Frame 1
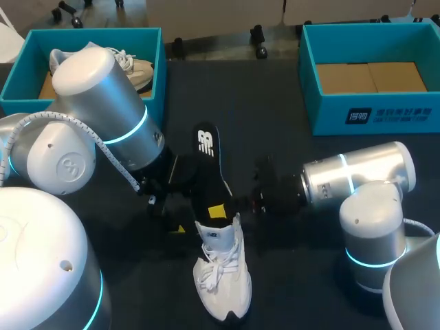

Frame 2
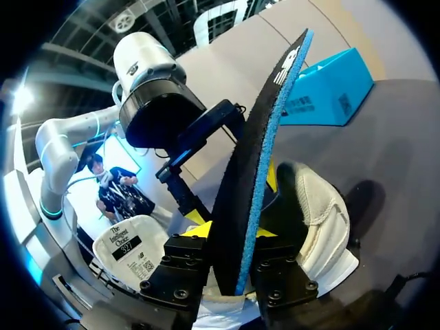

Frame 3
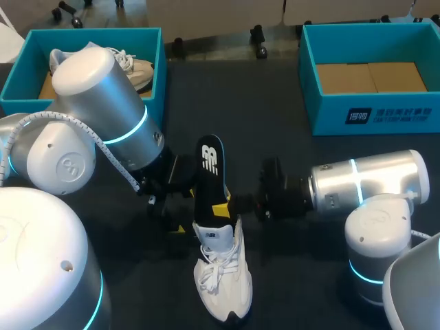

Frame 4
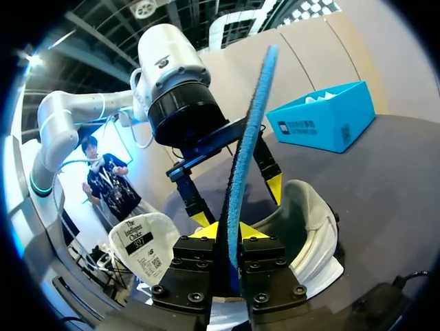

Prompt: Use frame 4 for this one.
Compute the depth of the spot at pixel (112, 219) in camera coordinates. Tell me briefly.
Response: 1.25 metres from the camera.

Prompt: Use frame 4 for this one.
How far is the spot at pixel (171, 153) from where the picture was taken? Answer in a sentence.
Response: I'd say 1.79 metres.

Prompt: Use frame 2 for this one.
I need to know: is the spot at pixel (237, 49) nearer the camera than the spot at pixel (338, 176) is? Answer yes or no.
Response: no

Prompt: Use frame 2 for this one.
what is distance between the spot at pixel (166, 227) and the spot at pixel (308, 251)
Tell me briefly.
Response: About 1.61 metres apart.

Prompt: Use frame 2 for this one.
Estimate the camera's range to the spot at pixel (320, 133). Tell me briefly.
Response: Depth: 0.31 metres.

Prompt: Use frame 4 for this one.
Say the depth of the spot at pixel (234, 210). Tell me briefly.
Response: Roughly 0.08 metres.

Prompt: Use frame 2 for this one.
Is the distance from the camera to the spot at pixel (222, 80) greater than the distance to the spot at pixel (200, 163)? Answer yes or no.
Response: no

